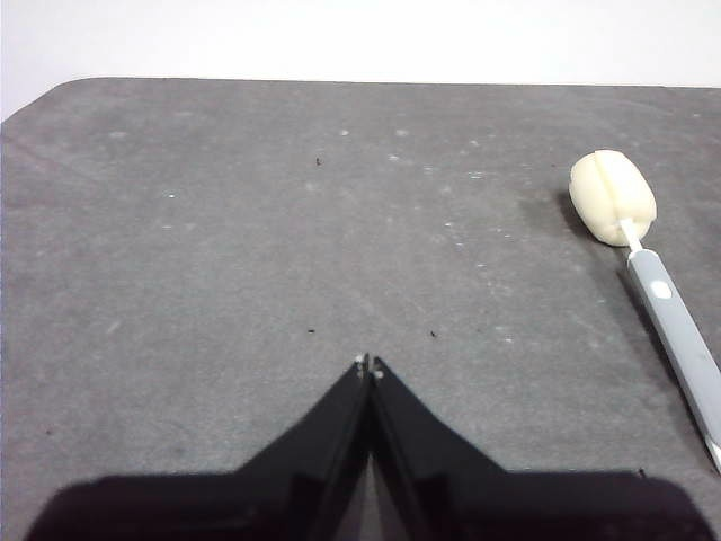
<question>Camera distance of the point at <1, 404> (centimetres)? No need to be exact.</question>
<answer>25 centimetres.</answer>
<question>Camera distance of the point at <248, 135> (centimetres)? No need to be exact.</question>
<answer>54 centimetres.</answer>
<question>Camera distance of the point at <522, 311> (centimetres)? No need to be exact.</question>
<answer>33 centimetres.</answer>
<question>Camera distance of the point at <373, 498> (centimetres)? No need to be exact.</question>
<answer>22 centimetres.</answer>
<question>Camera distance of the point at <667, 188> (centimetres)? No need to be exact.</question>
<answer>48 centimetres.</answer>
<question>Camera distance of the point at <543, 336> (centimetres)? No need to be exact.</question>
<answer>31 centimetres.</answer>
